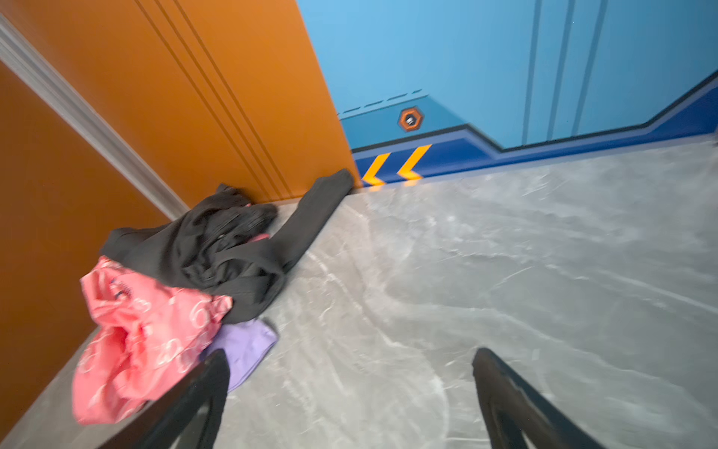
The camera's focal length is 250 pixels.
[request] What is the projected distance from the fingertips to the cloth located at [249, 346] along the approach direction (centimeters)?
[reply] 19.7 centimeters
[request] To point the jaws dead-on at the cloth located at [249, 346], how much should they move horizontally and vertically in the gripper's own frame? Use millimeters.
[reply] 150 millimeters to the left and 245 millimeters down
